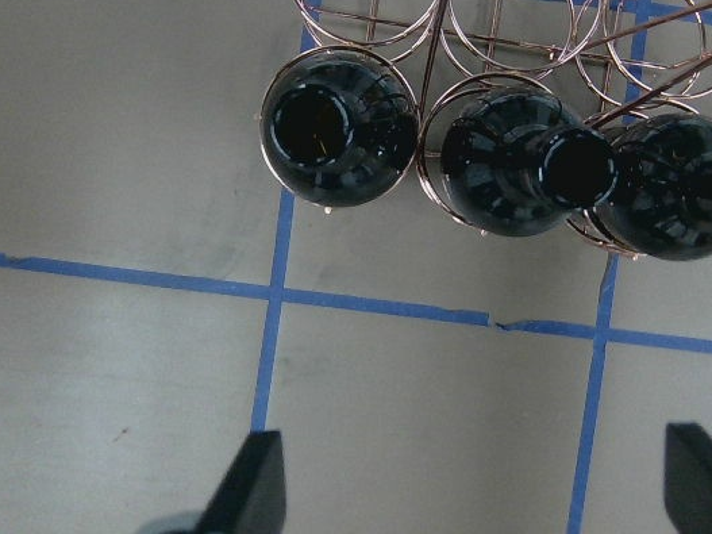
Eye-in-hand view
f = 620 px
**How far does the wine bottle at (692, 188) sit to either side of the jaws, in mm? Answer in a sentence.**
The left-right offset of the wine bottle at (692, 188) with respect to the end effector is 102 millimetres right.

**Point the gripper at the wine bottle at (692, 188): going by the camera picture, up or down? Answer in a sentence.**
In my own camera frame, to point at the wine bottle at (692, 188) I have to go up.

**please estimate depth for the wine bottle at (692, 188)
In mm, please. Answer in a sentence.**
From where the picture was taken, the wine bottle at (692, 188) is about 265 millimetres away.

